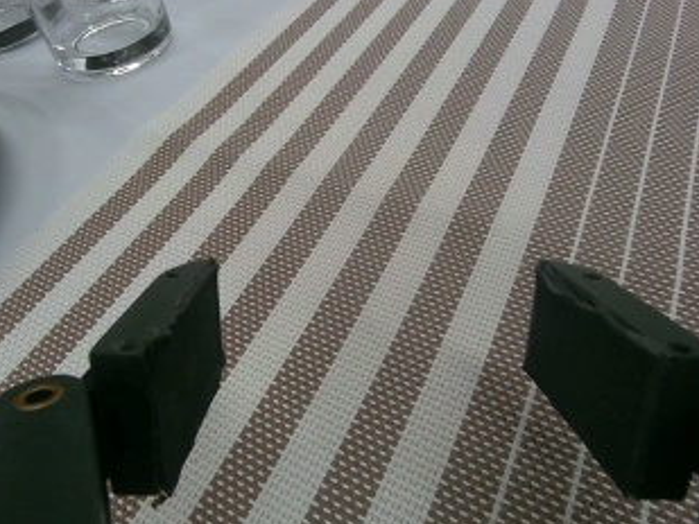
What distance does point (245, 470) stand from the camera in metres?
0.110

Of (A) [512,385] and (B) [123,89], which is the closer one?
(A) [512,385]

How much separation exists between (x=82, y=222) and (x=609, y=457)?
0.164 m

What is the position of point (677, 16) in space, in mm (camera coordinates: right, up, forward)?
(136, 102, 208)

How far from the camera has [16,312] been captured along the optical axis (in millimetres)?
143

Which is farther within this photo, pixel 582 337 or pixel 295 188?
pixel 295 188

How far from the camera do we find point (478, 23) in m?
0.220

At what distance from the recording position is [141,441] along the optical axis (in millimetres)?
67

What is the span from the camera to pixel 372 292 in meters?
0.137

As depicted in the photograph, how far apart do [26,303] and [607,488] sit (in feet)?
0.529

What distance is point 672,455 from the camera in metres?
0.068

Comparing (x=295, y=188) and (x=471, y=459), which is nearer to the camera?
(x=471, y=459)

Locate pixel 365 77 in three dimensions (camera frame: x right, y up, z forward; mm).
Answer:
(6, 76, 202)

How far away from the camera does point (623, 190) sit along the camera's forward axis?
0.151 meters

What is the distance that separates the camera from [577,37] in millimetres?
206

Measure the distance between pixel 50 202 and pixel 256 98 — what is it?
0.088m

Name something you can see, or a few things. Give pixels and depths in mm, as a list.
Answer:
- striped placemat (487, 197): 155 mm

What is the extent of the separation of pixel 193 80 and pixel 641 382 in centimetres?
20.6
